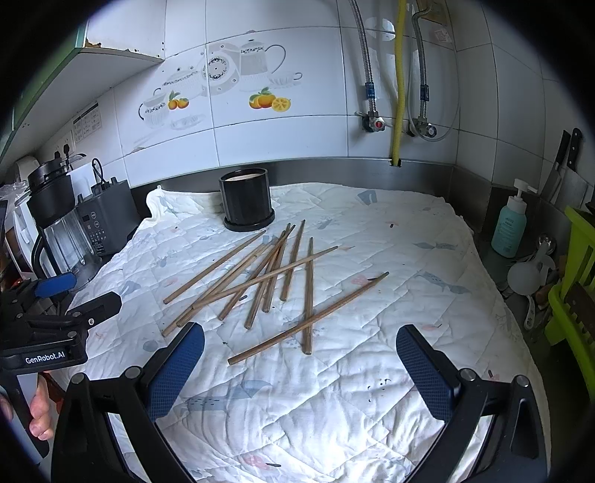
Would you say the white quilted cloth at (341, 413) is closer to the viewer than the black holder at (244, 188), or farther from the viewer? closer
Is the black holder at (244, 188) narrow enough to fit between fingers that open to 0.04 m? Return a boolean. false
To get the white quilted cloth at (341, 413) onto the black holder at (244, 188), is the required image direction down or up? up
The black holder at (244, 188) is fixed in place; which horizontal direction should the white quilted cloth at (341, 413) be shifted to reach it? left
